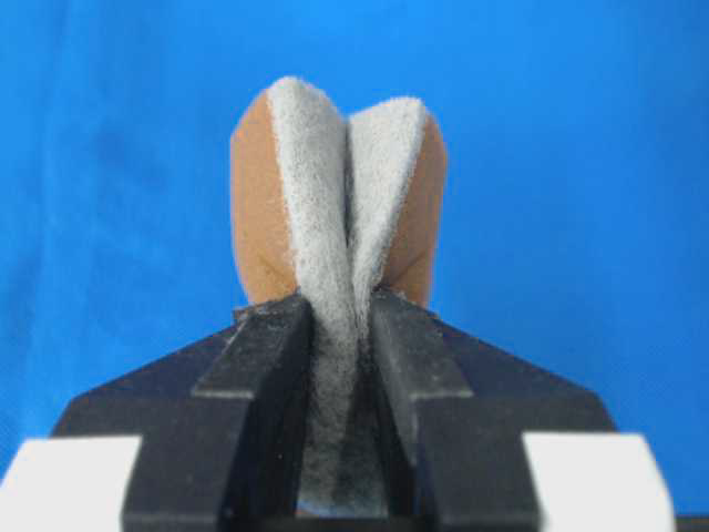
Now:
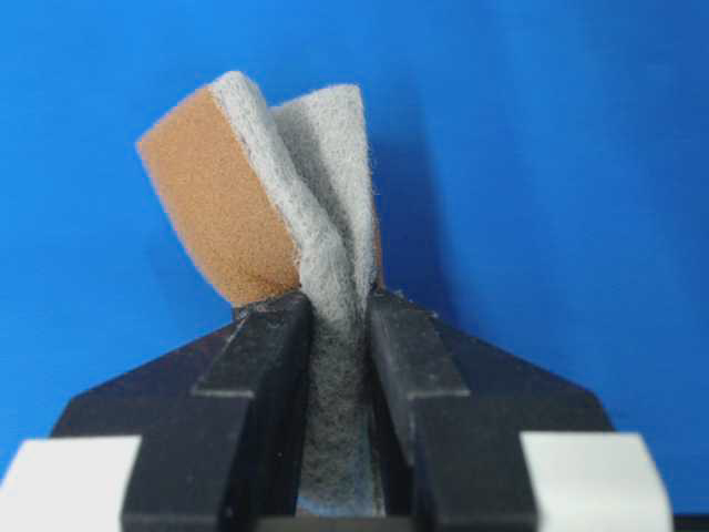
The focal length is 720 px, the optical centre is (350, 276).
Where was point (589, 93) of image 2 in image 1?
out of view
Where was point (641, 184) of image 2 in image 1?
out of view
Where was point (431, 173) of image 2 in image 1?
out of view
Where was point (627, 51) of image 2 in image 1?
out of view
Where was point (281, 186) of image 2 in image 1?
moved
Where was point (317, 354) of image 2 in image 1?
moved
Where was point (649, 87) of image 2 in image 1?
out of view
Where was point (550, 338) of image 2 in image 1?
out of view
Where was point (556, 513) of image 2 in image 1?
on the gripper
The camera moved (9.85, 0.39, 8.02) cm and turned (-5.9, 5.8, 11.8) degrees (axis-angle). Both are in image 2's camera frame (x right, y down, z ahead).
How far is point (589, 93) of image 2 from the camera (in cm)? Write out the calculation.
Match in image 1: out of view, so can't triangulate
Estimated depth ~ 20.2 cm
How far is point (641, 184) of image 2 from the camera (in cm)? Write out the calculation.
Match in image 1: out of view, so can't triangulate
Estimated depth ~ 19.6 cm
